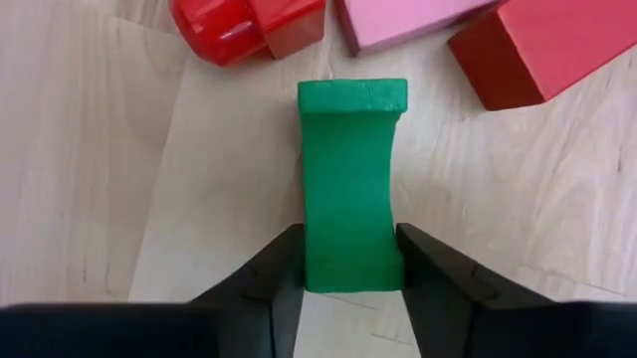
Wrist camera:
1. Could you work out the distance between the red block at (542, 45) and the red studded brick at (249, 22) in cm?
7.8
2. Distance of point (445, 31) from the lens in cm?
11.3
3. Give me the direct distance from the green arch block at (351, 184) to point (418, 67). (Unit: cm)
5.1
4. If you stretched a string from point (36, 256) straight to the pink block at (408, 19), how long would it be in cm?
15.6
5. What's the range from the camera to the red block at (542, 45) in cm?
8.5
